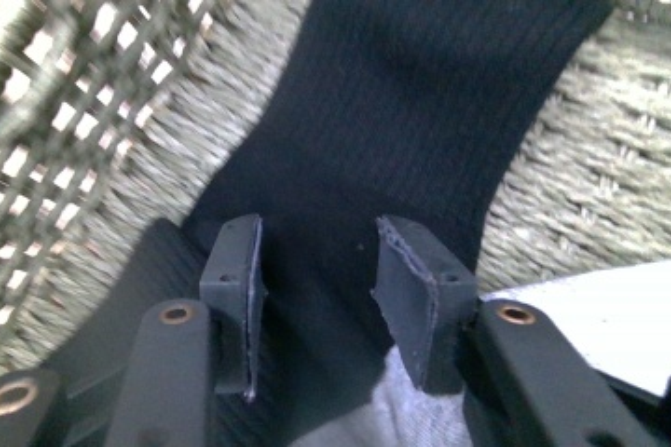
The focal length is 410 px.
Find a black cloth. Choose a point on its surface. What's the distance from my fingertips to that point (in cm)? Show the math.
Where the fingertips would meet: pixel (316, 245), depth ≈ 11.2 cm
Black cloth: pixel (418, 79), depth ≈ 9.9 cm
Ahead = object depth − fingertip depth = 9.9 − 11.2 = -1.3 cm
Right of the fingertips ≈ 2.4 cm
Down from the fingertips ≈ -4.2 cm
Distance = √(ahead² + right² + down²) = √((-1.3)² + 2.4² + (-4.2)²) = 5.0 cm
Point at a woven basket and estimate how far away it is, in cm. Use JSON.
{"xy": [116, 97], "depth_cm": 11.9}
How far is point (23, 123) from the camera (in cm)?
9.8
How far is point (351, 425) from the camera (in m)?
0.099
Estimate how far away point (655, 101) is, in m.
0.114
